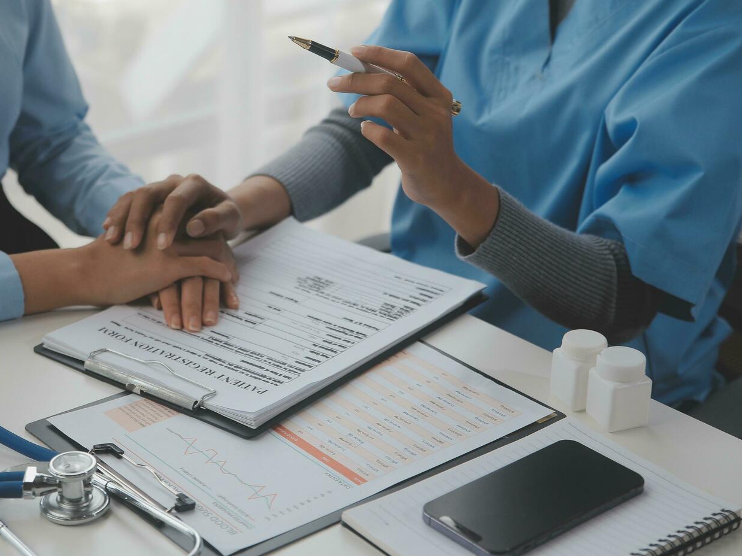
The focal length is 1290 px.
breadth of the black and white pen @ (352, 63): 1.0 cm
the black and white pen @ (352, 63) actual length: 13.9 cm
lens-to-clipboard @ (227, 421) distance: 92.5 cm
